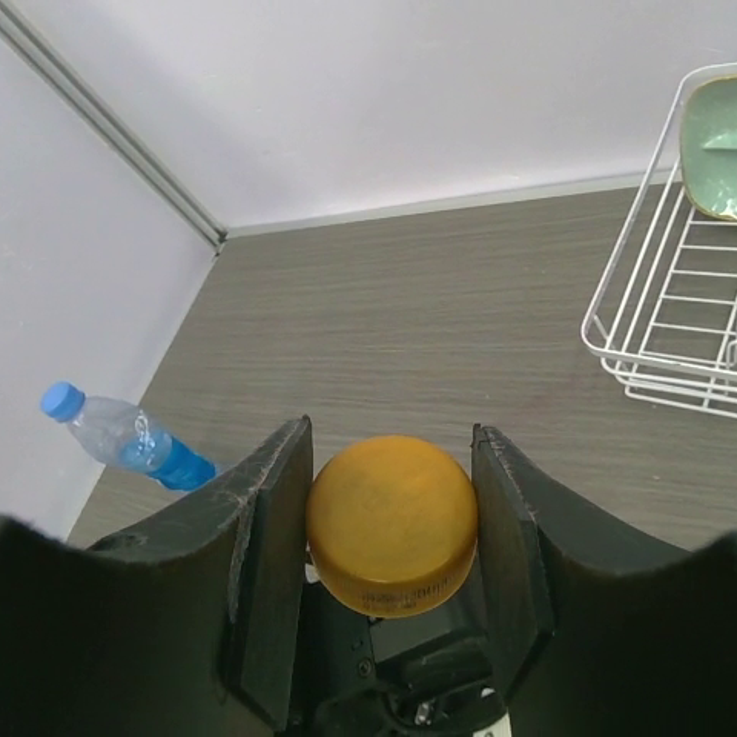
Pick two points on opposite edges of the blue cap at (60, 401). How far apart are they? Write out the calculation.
Actual span ~ 3.5 cm
Endpoints: (44, 393), (79, 410)
Apparent span = sqrt((79 - 44)**2 + (410 - 393)**2) = 39 px
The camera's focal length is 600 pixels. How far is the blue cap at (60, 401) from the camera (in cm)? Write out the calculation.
Depth = focal length * actual span / apparent span = 600 * 3.5 / 39 = 53.8 cm
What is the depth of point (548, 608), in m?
0.07
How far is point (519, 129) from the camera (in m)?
0.67
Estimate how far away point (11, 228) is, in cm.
75.7
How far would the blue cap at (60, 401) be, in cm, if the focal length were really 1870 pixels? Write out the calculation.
Depth = focal length * actual span / apparent span = 1870 * 3.5 / 39 = 167.8 cm
